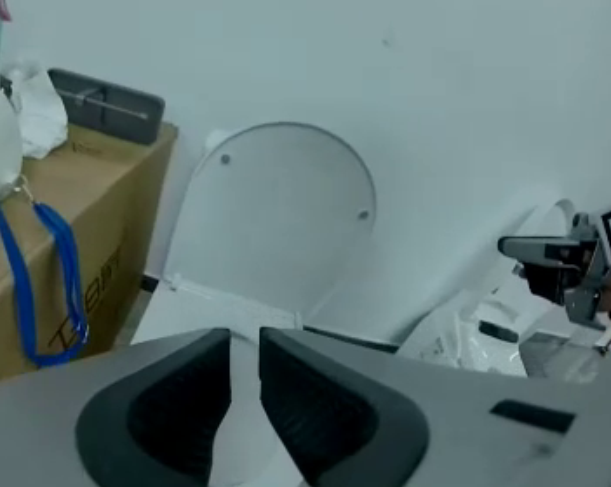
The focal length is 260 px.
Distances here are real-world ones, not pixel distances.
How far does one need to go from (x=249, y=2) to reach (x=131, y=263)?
0.73 metres

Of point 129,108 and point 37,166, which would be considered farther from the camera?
point 129,108

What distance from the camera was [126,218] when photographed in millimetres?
452

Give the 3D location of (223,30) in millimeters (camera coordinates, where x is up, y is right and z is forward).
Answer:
(491, -171, 466)

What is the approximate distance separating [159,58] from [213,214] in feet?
1.41

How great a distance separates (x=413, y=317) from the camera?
1151 mm

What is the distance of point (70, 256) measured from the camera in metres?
0.24

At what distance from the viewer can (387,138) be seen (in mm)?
676

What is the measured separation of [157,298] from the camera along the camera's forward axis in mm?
489

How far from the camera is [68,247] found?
234 mm

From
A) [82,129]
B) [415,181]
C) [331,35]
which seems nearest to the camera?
[82,129]

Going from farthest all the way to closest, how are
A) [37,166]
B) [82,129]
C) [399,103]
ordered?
[399,103], [82,129], [37,166]

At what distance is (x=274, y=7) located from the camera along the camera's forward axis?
0.45m

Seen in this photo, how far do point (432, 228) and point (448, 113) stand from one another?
14.71 inches

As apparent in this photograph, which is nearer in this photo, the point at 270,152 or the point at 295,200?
the point at 270,152

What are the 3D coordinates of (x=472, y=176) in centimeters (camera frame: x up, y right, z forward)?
(19.4, 53.7, 78.1)

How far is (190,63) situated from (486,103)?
0.82m

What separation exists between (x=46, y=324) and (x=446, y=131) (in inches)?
37.69

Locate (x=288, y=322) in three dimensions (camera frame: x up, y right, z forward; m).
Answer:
(-0.186, -0.037, 0.618)

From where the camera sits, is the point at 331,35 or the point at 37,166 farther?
the point at 331,35

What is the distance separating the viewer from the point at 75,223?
0.25 metres

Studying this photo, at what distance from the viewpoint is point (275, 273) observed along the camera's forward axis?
574mm

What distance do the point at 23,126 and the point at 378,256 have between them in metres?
1.00
